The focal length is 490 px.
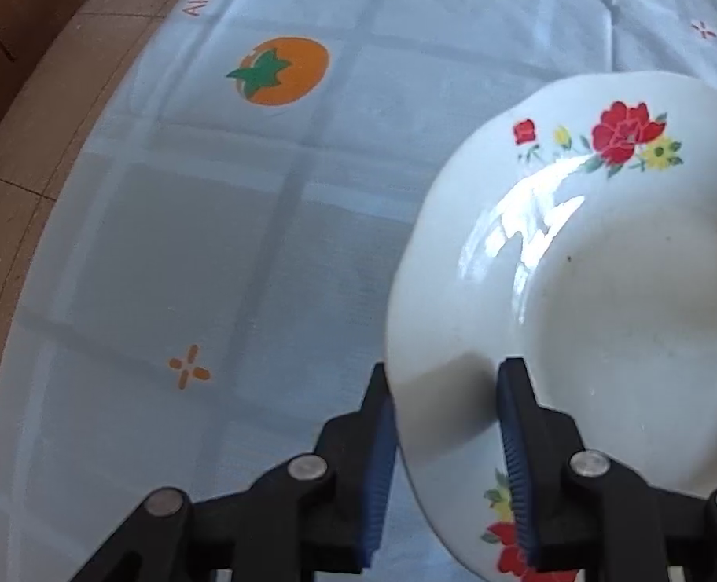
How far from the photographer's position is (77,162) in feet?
0.801

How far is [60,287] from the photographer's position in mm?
222

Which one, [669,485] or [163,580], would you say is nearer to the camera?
[163,580]

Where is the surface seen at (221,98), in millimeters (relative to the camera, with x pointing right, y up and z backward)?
(-80, 104, -245)

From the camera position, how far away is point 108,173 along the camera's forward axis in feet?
0.783

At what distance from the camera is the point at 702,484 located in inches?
4.61

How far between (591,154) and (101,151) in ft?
0.832

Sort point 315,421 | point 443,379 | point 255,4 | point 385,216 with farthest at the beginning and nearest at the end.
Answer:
point 255,4 > point 385,216 > point 315,421 > point 443,379

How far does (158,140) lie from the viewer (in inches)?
9.50

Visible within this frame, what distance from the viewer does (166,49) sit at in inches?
10.30

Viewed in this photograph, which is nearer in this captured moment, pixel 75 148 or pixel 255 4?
pixel 255 4

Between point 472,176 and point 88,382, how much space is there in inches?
7.88

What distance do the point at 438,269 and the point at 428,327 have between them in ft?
0.050

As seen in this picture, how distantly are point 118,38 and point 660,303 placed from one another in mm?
1832

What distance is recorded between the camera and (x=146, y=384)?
0.205 metres

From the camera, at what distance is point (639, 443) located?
0.410ft

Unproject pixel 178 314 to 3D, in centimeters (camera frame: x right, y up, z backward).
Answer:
(-8.4, -1.2, -21.2)

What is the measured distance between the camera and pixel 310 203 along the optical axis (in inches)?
8.73

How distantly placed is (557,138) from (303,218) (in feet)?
0.411

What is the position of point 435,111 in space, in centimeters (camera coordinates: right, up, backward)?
(3.8, 9.2, -23.1)

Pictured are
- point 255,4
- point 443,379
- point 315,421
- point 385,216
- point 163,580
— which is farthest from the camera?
point 255,4

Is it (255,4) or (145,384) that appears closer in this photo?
(145,384)
